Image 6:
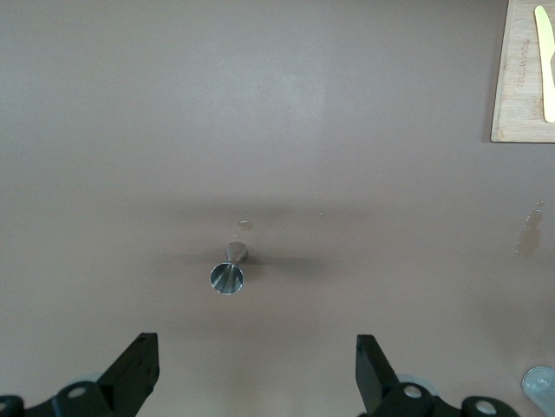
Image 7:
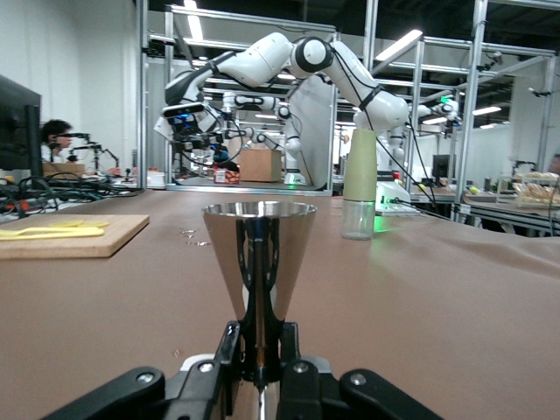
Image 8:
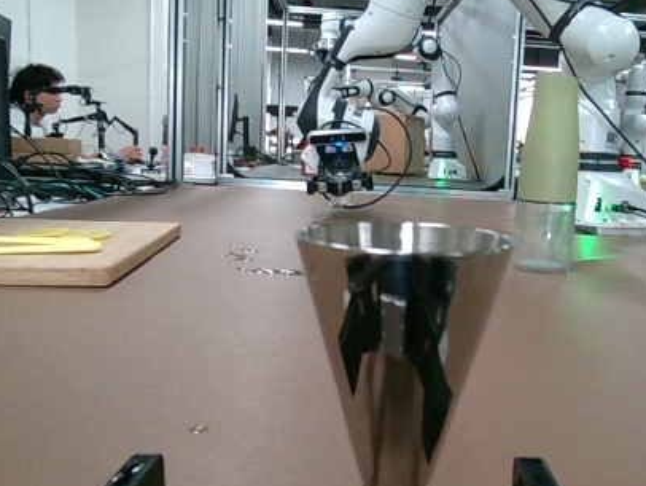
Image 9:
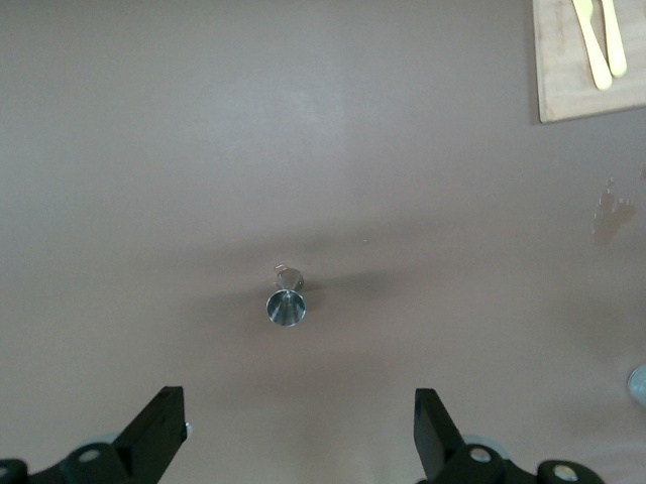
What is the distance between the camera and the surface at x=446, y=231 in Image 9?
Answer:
Approx. 58.7 centimetres.
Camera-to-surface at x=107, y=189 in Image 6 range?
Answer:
Approx. 55.6 centimetres.
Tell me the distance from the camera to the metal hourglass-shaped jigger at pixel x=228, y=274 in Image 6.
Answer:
Approx. 48.2 centimetres.
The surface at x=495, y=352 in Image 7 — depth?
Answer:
Approx. 27.6 centimetres.
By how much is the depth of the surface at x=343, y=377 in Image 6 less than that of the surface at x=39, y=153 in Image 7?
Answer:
58.7 centimetres.
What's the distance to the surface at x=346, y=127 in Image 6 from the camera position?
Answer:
Approx. 54.2 centimetres.
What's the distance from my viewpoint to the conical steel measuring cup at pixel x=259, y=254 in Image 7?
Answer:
Approx. 12.6 centimetres.
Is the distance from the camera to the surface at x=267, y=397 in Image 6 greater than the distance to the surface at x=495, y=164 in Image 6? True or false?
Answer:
True.
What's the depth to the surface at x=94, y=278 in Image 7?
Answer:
Approx. 40.9 centimetres.
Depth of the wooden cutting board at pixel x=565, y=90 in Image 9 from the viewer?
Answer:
Approx. 53.4 centimetres.
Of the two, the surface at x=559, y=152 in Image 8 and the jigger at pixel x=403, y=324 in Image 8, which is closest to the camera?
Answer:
The jigger at pixel x=403, y=324 in Image 8.
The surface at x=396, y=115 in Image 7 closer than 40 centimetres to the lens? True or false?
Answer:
False.
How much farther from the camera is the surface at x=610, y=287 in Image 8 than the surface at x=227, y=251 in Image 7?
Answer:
50.7 centimetres.
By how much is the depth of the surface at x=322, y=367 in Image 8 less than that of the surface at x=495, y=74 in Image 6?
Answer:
14.8 centimetres.
